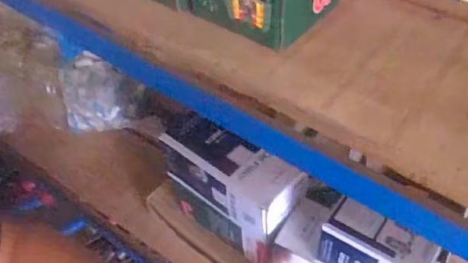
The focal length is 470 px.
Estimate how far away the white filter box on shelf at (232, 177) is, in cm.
71.9
